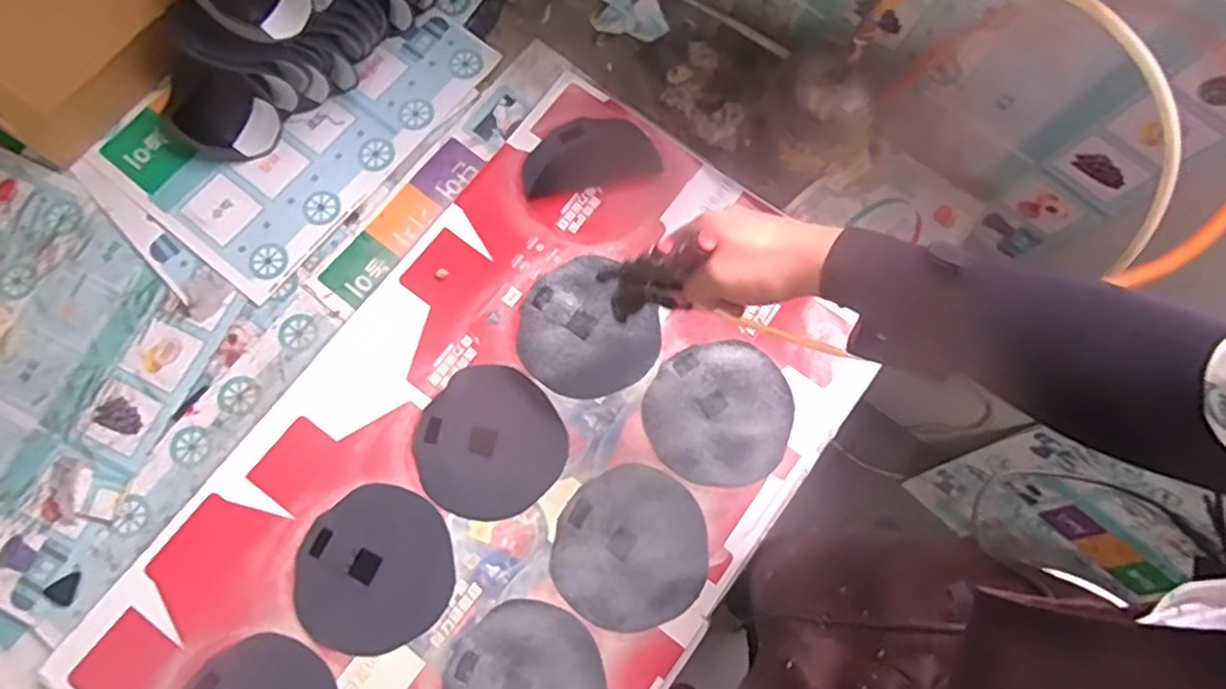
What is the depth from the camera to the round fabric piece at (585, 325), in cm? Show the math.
Edge pixels: (517, 328), (661, 328)
True size across the line of sight ≈ 14.7 cm
Apparent size = 661 - 517 = 144 px
Focal length ≈ 710 px
Depth = focal length * true size / apparent size = 710 * 14.7 / 144 = 72.5 cm
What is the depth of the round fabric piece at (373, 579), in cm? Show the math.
Edge pixels: (375, 483), (375, 656)
True size across the line of sight ≈ 16.4 cm
Apparent size = 656 - 483 = 173 px
Depth = focal length * true size / apparent size = 710 * 16.4 / 173 = 67.3 cm
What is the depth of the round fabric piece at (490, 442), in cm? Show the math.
Edge pixels: (412, 446), (569, 446)
True size across the line of sight ≈ 15.3 cm
Apparent size = 569 - 412 = 157 px
Depth = focal length * true size / apparent size = 710 * 15.3 / 157 = 69.2 cm
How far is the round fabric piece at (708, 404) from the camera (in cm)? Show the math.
Edge pixels: (641, 410), (794, 410)
True size across the line of sight ≈ 15.4 cm
Apparent size = 794 - 641 = 153 px
Depth = focal length * true size / apparent size = 710 * 15.4 / 153 = 71.5 cm
